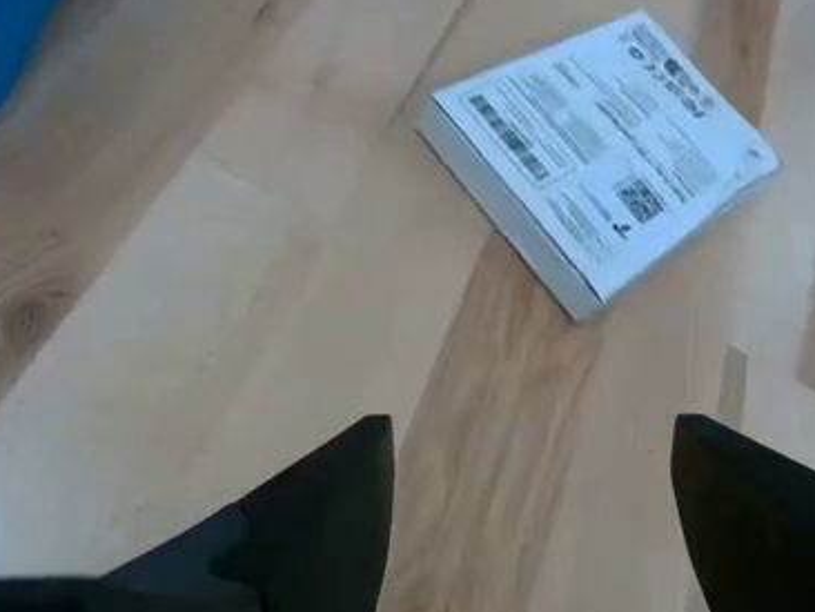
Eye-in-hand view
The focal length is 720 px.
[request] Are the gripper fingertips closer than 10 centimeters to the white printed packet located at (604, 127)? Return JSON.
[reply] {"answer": false}
